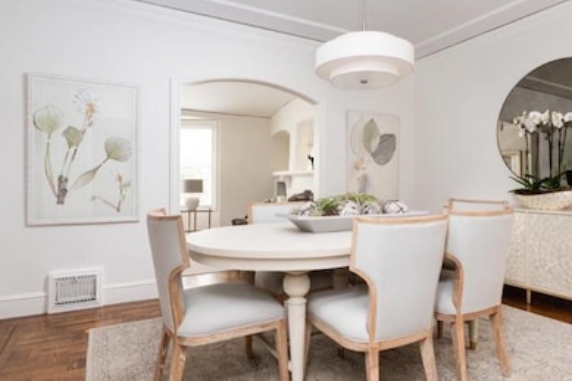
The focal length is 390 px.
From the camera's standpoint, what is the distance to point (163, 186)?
11.6 ft

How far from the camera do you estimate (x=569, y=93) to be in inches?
123

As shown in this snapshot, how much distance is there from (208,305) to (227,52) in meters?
2.72

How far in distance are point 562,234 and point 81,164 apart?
3.84 m

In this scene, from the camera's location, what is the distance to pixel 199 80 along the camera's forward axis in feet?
12.1

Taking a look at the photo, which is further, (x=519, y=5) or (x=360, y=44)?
(x=519, y=5)

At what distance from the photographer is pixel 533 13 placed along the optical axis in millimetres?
3371

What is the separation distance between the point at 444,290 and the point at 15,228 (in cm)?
311

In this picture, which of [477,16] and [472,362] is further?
[477,16]

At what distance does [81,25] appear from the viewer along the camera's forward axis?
328 centimetres

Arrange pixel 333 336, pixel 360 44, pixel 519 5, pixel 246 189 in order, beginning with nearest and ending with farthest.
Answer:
1. pixel 333 336
2. pixel 360 44
3. pixel 519 5
4. pixel 246 189

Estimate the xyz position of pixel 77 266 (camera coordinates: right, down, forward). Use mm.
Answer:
(-1665, 616, 3267)

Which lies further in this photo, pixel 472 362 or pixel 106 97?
pixel 106 97

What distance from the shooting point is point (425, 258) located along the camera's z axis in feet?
5.08

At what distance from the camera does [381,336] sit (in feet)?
5.05

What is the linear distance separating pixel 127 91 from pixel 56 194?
1005 mm

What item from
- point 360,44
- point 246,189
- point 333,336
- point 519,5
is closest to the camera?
point 333,336

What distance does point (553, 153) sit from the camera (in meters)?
3.23

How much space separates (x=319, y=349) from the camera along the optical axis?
2.36m

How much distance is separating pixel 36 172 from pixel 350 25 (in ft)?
10.1

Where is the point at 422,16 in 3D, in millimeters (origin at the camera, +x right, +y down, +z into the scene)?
(1315, -1654, 3574)

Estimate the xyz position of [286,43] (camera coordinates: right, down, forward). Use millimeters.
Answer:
(18, -1543, 4054)

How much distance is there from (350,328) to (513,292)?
2738 millimetres
